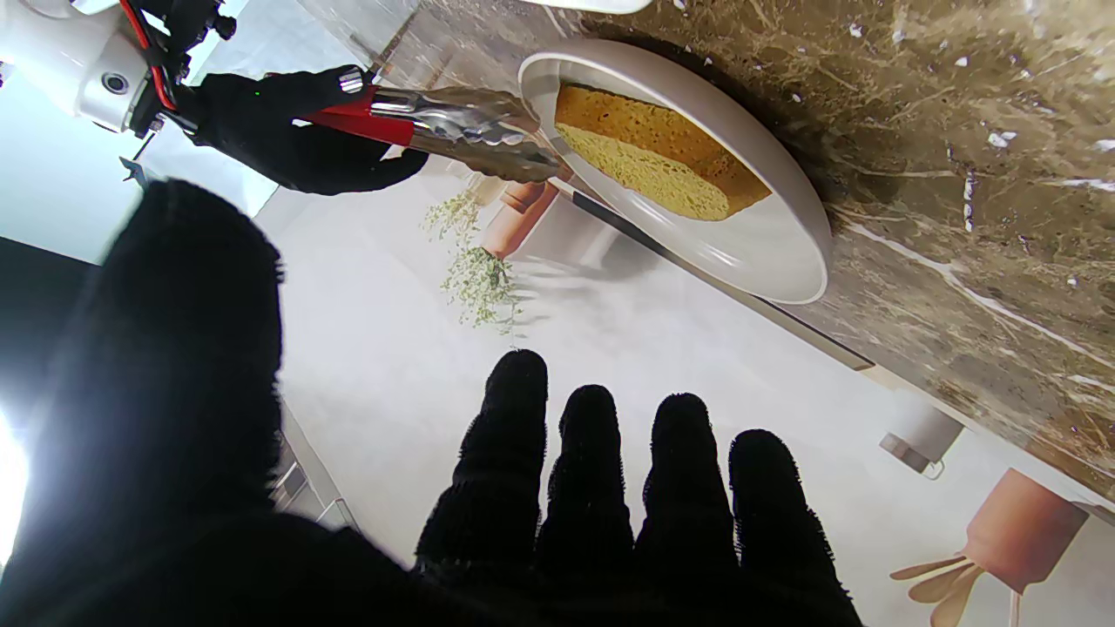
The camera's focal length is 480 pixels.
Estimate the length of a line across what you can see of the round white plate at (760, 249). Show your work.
True size: about 19.7 cm
Edges: (534, 55), (828, 265)
Apparent size = sqrt((828 - 534)^2 + (265 - 55)^2) = 361 px
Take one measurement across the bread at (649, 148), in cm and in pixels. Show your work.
True size: about 14.5 cm
Edges: (557, 99), (752, 203)
Apparent size = sqrt((752 - 557)^2 + (203 - 99)^2) = 221 px
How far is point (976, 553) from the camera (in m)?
0.477
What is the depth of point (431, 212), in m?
0.932
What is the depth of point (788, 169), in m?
0.223
